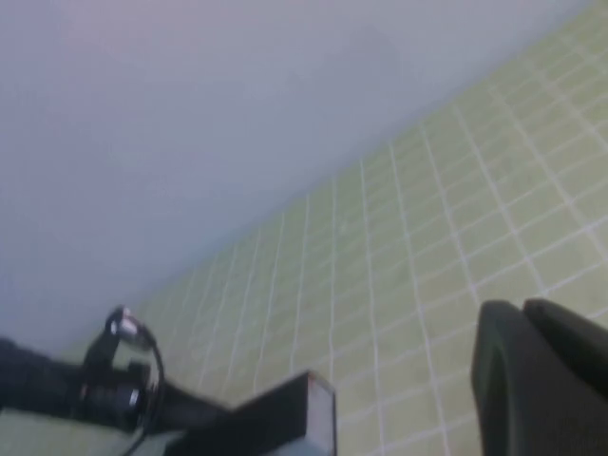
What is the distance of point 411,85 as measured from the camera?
0.73 metres

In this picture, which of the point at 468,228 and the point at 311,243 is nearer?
the point at 468,228

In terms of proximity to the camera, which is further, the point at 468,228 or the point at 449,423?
the point at 468,228

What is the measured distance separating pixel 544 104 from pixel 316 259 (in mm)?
292

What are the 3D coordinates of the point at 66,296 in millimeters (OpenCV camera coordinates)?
(-389, 93, 956)

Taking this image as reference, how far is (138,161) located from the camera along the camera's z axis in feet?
2.64

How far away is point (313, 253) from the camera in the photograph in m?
0.69

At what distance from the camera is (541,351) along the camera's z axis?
3.66 inches

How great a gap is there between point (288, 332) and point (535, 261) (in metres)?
0.27

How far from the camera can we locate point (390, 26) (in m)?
0.69

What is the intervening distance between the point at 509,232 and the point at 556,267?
6.7cm

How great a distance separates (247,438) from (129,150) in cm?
47.9

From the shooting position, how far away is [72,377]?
0.49m

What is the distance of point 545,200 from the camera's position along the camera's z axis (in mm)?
481

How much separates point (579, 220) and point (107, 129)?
59.6cm

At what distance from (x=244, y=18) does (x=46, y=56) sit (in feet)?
0.84

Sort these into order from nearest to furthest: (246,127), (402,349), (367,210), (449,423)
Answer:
1. (449,423)
2. (402,349)
3. (367,210)
4. (246,127)

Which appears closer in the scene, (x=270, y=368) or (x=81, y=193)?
(x=270, y=368)

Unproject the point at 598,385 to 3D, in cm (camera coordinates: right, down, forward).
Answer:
(4.6, 2.2, 8.9)

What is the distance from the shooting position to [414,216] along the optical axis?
60.1 cm

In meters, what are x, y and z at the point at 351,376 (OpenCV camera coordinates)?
(0.041, 0.116, 0.489)

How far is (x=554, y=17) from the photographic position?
681 mm

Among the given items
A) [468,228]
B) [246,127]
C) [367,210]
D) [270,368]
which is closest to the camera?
[468,228]
